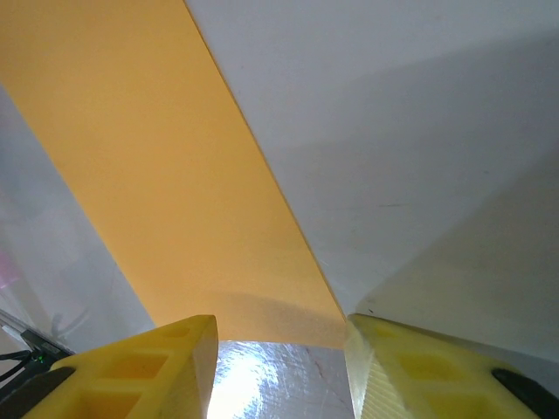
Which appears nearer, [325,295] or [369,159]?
[369,159]

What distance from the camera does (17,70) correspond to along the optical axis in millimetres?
118

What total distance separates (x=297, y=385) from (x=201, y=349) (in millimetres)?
63

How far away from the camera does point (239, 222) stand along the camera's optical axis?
95 millimetres

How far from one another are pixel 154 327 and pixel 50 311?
197mm

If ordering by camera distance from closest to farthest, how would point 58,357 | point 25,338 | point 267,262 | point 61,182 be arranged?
point 267,262, point 61,182, point 58,357, point 25,338

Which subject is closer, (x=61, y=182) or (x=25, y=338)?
(x=61, y=182)

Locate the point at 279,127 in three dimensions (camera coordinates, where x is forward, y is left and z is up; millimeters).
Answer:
(71, 0, 17)

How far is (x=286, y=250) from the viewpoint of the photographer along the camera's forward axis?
0.09m

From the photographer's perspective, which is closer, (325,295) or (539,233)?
(539,233)

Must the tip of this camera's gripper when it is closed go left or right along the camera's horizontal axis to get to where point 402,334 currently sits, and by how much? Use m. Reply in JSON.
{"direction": "right", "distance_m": 0.027}

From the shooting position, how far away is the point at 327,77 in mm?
60

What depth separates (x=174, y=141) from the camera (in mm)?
92

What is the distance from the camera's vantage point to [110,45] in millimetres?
86

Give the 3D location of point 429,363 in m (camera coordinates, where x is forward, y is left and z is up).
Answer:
(0.071, -0.031, -0.032)

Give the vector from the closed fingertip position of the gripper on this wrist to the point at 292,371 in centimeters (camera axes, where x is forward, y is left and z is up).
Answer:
(2.8, -0.4, -2.4)

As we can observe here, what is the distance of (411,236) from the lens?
6.8cm

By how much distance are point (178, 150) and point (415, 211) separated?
6.2cm

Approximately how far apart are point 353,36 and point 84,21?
73mm

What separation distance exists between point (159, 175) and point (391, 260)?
0.07m

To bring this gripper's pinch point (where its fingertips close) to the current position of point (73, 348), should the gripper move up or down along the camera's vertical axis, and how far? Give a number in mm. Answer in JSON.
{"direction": "down", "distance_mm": 108}

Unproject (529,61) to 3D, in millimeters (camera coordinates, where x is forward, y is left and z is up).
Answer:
(45, -33, 19)

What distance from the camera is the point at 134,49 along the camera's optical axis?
8.2cm

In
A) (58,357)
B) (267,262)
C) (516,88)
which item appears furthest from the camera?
(58,357)

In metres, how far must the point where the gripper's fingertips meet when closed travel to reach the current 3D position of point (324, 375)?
0.03

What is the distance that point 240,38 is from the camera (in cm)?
6.6
